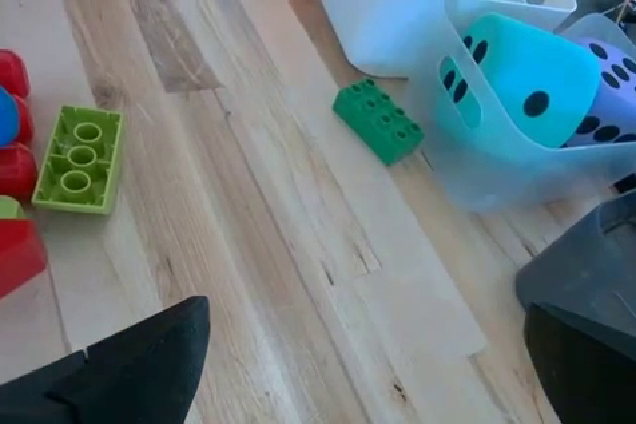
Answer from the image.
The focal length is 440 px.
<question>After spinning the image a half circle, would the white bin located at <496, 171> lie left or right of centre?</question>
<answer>Left.</answer>
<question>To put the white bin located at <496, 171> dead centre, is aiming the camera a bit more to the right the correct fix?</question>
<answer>Yes.</answer>
